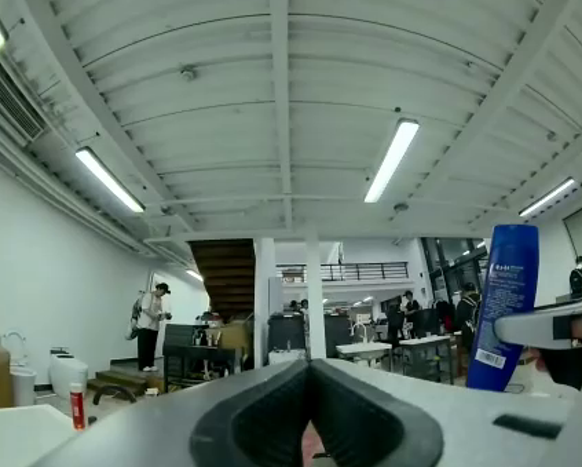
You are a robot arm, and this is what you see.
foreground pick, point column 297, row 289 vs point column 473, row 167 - point column 473, row 167
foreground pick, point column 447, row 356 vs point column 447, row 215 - point column 447, row 356
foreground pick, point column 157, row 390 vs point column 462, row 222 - point column 157, row 390
